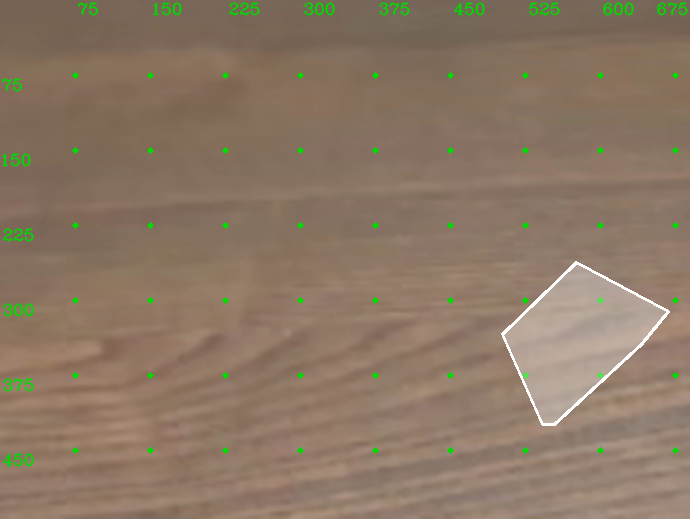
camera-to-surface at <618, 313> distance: 40.7 cm
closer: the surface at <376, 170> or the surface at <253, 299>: The surface at <253, 299>
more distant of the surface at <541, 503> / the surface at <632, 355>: The surface at <632, 355>
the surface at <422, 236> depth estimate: 45.7 cm
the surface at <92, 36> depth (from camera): 61.8 cm
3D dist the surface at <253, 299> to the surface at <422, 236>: 7.3 cm
